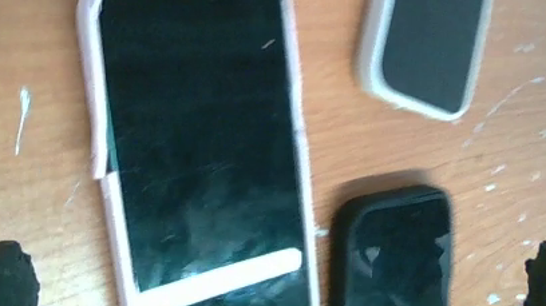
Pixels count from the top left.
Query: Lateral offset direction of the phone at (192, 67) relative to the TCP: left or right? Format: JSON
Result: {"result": "left"}
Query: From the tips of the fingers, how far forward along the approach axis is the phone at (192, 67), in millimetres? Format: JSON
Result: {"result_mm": 88}
